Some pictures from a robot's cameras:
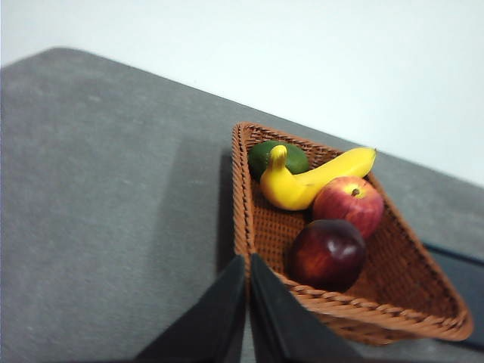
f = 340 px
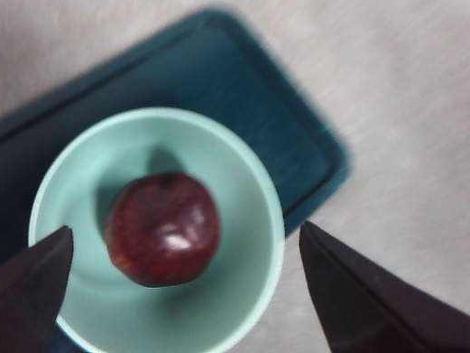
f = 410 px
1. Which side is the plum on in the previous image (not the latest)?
right
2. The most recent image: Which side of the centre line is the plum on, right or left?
left
